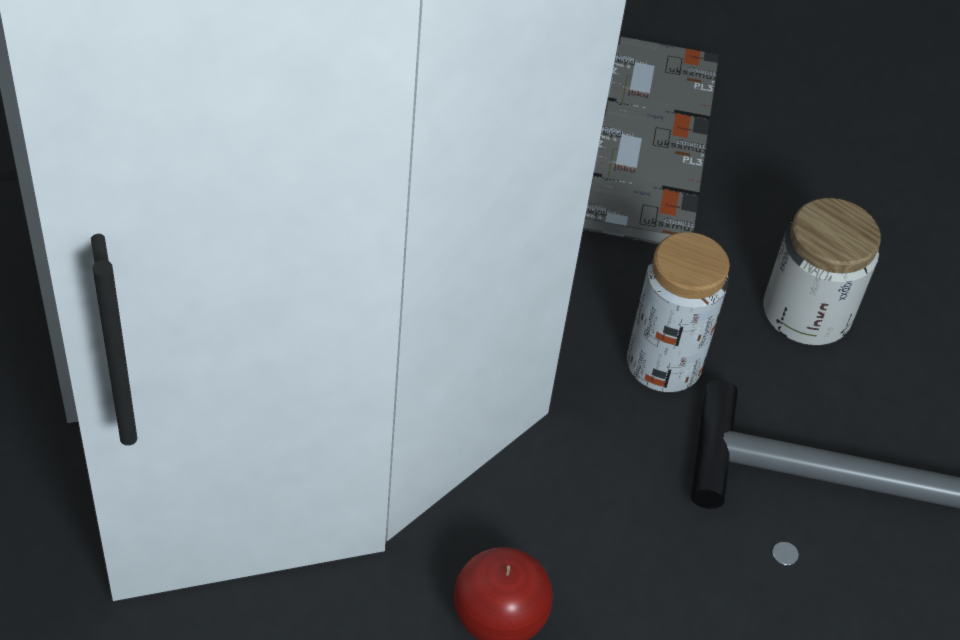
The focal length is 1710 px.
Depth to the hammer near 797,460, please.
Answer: About 137 cm.
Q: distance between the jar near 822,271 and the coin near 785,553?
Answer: About 23 cm.
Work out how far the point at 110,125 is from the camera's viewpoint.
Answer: About 89 cm.
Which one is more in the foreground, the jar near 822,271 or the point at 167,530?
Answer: The point at 167,530.
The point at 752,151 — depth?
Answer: About 161 cm.
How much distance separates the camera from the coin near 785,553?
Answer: About 134 cm.
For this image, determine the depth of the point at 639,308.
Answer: About 139 cm.
